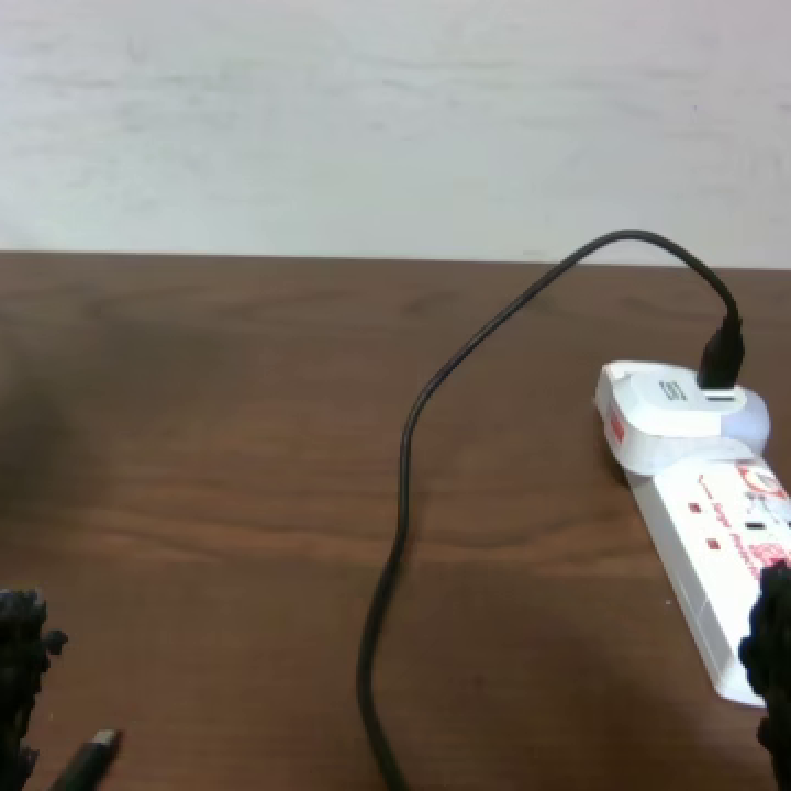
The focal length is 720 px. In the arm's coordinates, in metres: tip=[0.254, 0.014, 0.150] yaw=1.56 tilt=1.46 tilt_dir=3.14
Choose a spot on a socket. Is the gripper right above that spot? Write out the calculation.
Socket: at (712, 517)
Where the gripper would land: below the picture
Error right in the picture: about 0.143 m
Error up in the picture: about 0.175 m
Picture right, in the arm's axes = (cos(yaw), sin(yaw)) = (cos(1.56), sin(1.56)) = (0.011, 1.000)
Picture up, in the arm's axes = (-sin(yaw), cos(yaw)) = (-1.000, 0.011)
Move = error right * picture right + error up * picture up = 0.143 * (0.011, 1.000) + 0.175 * (-1.000, 0.011) = (-0.173, 0.145) m
Goal = tip + move = (0.254, 0.014) + (-0.173, 0.145) = (0.081, 0.159) m
Length of the move = sqrt((-0.173)^2 + 0.145^2) = 0.226 m
Lined up (within 0.02 m)? 0.226 >= 0.02, so no
